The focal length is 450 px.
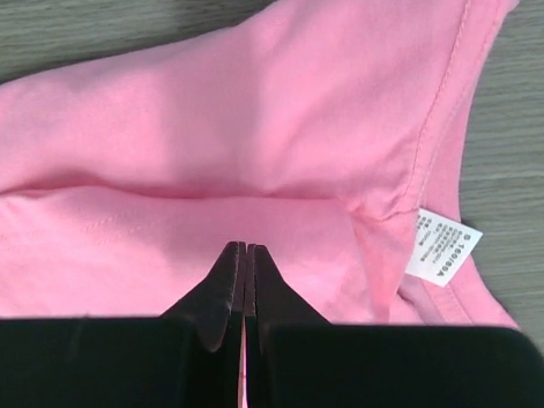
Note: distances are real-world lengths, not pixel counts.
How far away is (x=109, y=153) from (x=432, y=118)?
0.358ft

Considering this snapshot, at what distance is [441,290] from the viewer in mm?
210

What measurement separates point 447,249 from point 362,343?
0.579ft

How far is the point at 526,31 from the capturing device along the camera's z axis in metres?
0.160

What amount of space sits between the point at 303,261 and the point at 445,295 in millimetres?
87

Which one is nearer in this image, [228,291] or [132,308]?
[228,291]

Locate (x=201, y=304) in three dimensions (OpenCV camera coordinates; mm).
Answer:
(-14, 20, 90)

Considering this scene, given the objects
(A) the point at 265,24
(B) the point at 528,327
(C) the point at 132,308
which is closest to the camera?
(A) the point at 265,24

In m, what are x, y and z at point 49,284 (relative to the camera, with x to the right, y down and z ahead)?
(-0.087, 0.032, 0.173)

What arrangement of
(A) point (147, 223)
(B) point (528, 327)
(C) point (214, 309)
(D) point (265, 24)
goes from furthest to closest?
(B) point (528, 327), (A) point (147, 223), (D) point (265, 24), (C) point (214, 309)

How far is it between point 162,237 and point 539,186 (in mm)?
154

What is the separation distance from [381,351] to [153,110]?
12.9 cm

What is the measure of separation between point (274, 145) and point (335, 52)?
0.123 ft

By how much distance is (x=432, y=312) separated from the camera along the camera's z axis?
216 millimetres

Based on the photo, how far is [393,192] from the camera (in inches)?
6.72

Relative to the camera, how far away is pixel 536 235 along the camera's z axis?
20.2 centimetres

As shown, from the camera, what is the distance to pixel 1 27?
15.3 cm

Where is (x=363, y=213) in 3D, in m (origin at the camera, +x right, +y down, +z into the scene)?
(0.035, 0.003, 0.174)

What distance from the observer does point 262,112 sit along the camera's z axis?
0.491 ft

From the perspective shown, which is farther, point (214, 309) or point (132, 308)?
point (132, 308)

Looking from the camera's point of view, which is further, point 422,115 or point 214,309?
point 422,115

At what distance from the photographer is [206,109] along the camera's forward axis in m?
0.149

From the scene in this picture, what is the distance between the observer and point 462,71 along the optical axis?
13.6 centimetres
